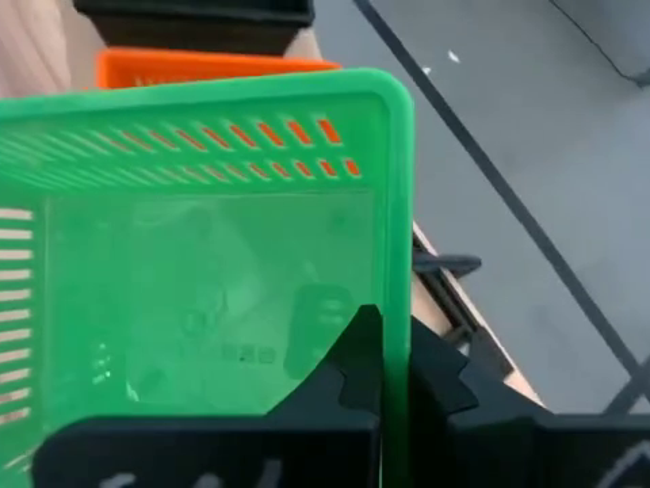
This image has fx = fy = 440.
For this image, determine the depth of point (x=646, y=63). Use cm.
Around 222.7 cm.
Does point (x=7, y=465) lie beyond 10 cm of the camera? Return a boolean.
true
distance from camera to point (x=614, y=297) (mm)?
The depth is 1660 mm.
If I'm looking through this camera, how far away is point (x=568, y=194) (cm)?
Point (x=568, y=194) sits about 177.9 cm away.
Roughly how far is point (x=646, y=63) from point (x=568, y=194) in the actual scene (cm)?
110.5 cm
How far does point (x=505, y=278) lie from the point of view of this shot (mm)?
Estimated at 1551 mm.
